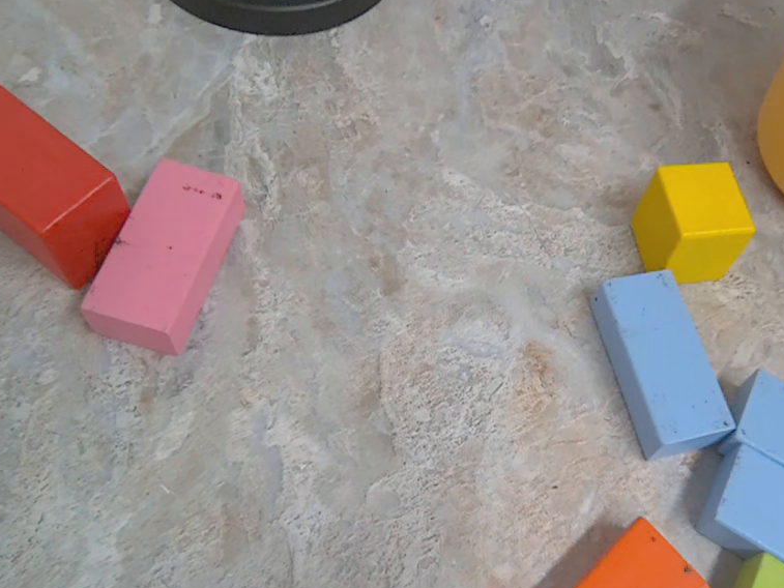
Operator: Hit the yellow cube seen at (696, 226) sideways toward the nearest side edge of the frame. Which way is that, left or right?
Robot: right
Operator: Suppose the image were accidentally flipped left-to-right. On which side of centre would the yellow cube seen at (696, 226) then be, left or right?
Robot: left
